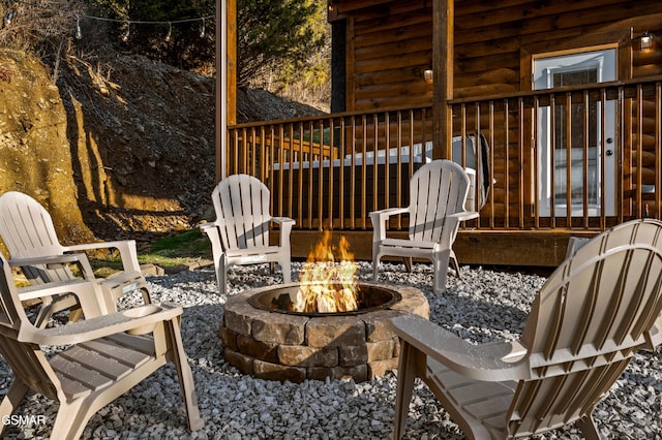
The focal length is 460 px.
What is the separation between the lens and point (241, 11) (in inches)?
454

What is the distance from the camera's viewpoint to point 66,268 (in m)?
2.92

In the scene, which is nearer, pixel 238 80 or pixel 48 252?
pixel 48 252

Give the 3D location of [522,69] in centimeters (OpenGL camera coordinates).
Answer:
(235, 185, -567)

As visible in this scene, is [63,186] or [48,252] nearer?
[48,252]

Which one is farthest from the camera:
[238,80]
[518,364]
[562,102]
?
[238,80]

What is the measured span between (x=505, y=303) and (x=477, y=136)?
70.1 inches

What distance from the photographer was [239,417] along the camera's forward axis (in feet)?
5.94

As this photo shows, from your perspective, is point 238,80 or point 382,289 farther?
point 238,80

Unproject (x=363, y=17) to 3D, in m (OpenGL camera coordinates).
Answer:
(0.47, 2.91, -6.62)

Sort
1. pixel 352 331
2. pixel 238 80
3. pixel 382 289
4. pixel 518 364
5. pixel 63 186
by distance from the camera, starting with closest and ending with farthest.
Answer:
1. pixel 518 364
2. pixel 352 331
3. pixel 382 289
4. pixel 63 186
5. pixel 238 80

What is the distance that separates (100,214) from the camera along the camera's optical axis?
7.58 m

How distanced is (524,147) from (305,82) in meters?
11.7

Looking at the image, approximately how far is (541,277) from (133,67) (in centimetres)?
1046

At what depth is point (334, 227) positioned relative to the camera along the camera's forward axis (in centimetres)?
492

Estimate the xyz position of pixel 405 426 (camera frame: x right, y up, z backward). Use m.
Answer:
(0.27, -0.75, -1.67)

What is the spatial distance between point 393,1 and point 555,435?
598 cm

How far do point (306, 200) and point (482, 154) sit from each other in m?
2.11

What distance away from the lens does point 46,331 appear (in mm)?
1336

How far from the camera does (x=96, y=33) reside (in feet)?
33.6

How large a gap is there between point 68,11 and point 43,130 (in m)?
3.49

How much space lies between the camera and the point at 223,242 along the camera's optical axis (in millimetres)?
4074

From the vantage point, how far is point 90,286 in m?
2.44
